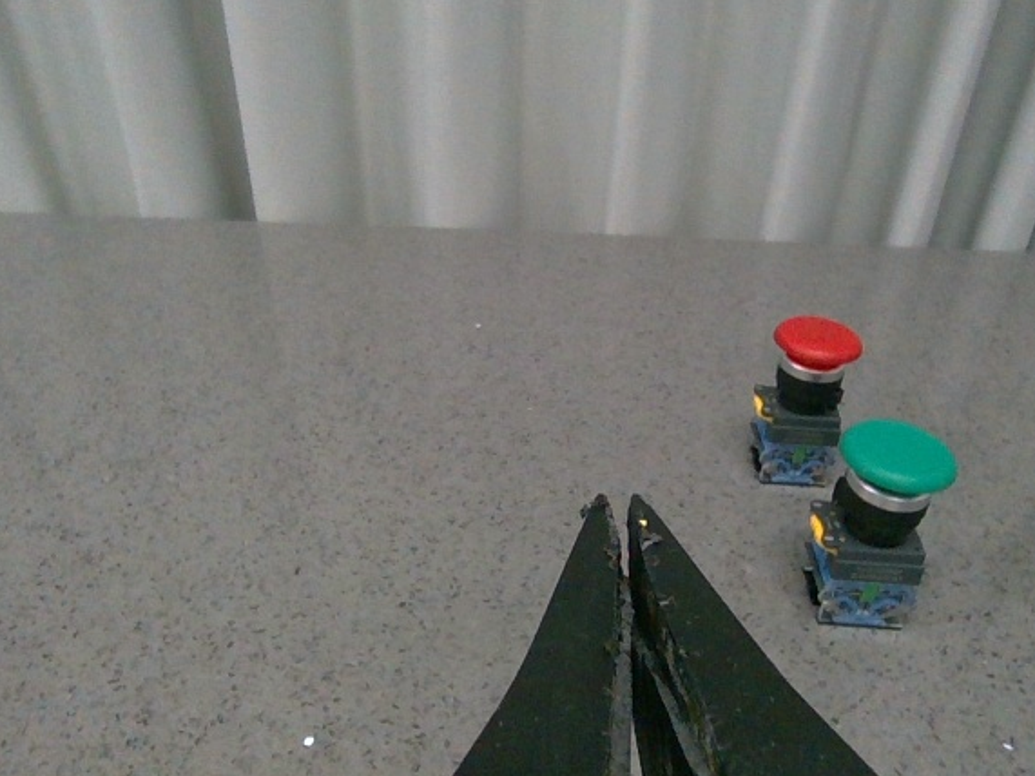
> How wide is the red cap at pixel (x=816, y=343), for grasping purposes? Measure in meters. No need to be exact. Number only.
0.04
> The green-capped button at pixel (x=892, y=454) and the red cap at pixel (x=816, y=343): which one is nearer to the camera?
green-capped button
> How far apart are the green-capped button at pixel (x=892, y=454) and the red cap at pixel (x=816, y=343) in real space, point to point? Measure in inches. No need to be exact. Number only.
3
